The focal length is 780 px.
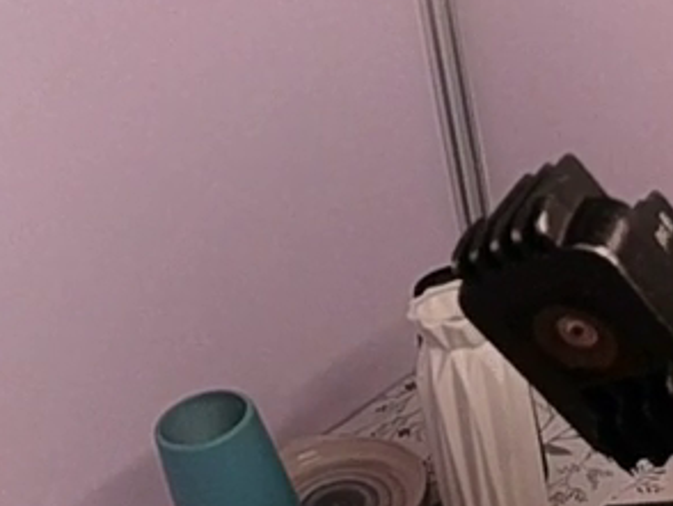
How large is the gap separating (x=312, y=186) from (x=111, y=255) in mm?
231

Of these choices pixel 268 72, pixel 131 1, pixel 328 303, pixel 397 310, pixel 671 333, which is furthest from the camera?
pixel 397 310

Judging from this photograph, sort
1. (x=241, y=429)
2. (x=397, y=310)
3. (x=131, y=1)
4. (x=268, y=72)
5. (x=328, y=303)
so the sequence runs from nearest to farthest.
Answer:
1. (x=241, y=429)
2. (x=131, y=1)
3. (x=268, y=72)
4. (x=328, y=303)
5. (x=397, y=310)

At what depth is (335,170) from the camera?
824 millimetres

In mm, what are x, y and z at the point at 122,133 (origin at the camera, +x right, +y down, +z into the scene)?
(-189, -104, 667)

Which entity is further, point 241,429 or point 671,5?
point 671,5

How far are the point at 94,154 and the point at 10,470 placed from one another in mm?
277

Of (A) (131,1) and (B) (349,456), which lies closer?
(A) (131,1)

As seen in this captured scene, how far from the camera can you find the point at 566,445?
71.8 centimetres

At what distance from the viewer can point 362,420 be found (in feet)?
2.796

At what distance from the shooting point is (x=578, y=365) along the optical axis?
12.4cm

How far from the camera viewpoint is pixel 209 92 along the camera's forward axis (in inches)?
28.19

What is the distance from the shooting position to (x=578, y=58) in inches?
30.38

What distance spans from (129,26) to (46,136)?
0.120 meters

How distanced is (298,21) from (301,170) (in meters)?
0.151

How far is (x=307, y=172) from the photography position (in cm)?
80.1

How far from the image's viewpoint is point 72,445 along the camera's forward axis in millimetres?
659

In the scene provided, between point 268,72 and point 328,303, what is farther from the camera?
point 328,303

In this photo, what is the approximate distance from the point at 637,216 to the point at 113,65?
612 millimetres

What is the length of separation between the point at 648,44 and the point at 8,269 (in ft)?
2.022

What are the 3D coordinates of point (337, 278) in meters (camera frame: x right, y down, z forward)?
(0.001, 0.027, 0.841)

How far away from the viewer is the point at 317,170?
2.651ft

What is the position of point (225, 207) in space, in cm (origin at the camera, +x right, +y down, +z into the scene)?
(-10.6, -4.4, 74.4)
